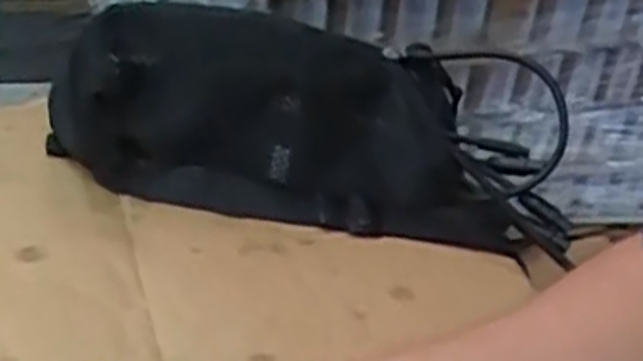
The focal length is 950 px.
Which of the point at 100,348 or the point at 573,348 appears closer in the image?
the point at 573,348

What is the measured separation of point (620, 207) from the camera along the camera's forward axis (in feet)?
6.854

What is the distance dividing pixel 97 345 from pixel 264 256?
0.106 meters

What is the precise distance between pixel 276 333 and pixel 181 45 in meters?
0.174

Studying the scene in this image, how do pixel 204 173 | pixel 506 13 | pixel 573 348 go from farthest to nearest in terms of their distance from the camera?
pixel 506 13, pixel 204 173, pixel 573 348

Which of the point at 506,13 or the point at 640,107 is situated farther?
the point at 640,107

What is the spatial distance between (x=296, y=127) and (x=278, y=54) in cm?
4.2

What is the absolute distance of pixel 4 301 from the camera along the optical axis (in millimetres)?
437

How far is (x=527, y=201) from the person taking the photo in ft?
1.790

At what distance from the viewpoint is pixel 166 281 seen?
46.5cm

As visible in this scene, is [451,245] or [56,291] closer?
[56,291]

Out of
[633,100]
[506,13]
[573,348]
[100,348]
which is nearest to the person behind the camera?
[573,348]

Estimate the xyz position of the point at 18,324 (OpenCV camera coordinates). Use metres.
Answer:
(-0.137, 0.065, 0.424)

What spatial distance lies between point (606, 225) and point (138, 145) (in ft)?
5.580

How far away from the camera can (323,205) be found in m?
0.534

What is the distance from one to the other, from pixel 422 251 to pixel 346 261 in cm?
4.4

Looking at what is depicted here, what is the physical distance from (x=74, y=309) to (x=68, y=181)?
0.119m

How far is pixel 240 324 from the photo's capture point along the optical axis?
44.1 centimetres

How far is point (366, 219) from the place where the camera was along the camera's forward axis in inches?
20.86

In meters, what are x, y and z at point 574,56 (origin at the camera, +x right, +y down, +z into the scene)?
(0.491, -0.240, 1.852)

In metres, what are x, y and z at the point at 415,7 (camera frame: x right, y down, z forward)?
(0.164, -0.301, 1.657)

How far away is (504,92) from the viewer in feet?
6.041

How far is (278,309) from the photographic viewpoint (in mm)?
457
